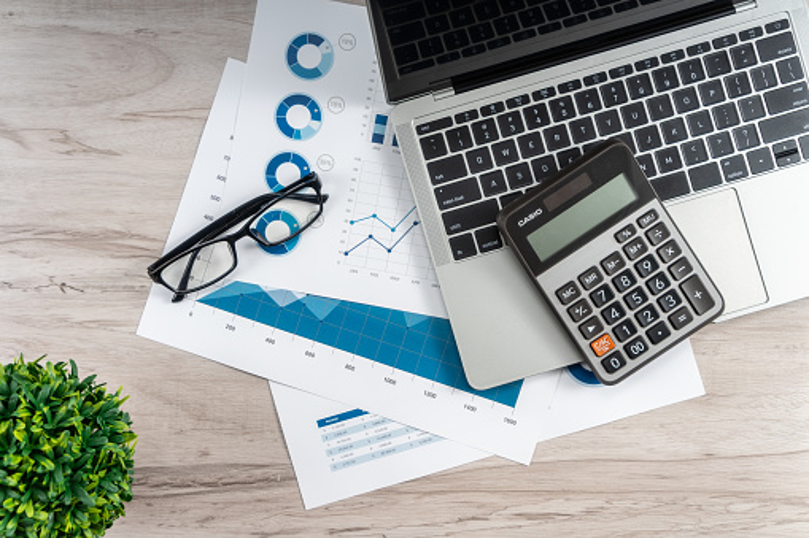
**Question:** Along its longest axis, how long is the keyboard key at 471,216 (centimetres)?
**Answer:** 3.9

**Question:** Not the length, the width: how wide is the calculator at 609,261 (centimetres)?
**Answer:** 9.8

**Question:** How long is the eyeglasses at 221,248, as best you can tell (centimetres)?
**Answer:** 13.5

**Question:** What's the distance from my viewpoint to the eyeglasses at 221,248 (centimetres)?
**Answer:** 79.4

